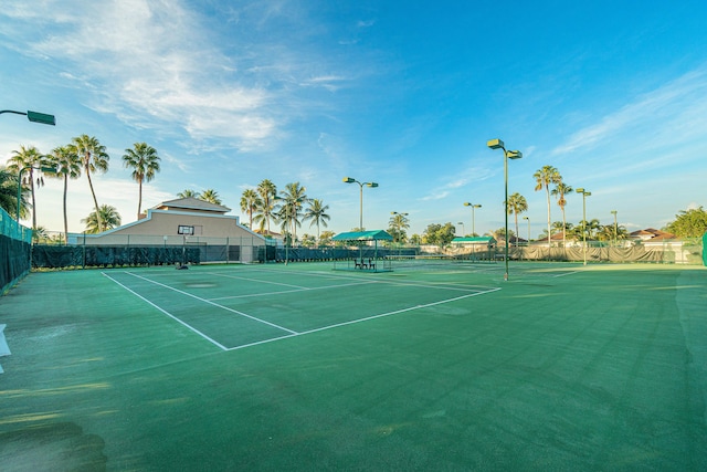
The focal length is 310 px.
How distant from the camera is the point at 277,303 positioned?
10211mm

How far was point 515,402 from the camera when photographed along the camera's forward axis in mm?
3465

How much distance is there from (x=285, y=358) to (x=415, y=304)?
573 cm

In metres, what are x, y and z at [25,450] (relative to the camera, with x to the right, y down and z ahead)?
(-2.81, 1.84, 2.67)

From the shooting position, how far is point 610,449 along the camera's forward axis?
265 centimetres

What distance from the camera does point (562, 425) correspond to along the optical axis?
9.89 ft

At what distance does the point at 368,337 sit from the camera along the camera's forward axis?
6133 millimetres

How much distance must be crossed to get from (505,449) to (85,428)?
3903mm

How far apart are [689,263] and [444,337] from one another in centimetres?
4058

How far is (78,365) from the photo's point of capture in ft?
15.6

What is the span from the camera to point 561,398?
357 centimetres

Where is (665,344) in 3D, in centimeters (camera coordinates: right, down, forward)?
(566, 196, 566)

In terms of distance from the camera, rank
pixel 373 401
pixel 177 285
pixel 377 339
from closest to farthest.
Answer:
pixel 373 401 < pixel 377 339 < pixel 177 285

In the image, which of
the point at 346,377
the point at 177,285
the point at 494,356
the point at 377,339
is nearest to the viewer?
the point at 346,377

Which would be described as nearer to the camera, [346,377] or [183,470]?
[183,470]

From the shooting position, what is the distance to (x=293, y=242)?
65250 millimetres

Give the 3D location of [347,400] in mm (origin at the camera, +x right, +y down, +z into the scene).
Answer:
(-69, 1867, 3537)

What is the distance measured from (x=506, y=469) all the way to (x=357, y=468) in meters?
1.15

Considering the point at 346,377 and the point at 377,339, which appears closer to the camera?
the point at 346,377

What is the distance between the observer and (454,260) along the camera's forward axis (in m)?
43.6

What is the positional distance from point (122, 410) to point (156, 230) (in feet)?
129

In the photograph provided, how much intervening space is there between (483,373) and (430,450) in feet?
6.73

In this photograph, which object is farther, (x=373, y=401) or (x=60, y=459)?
(x=373, y=401)
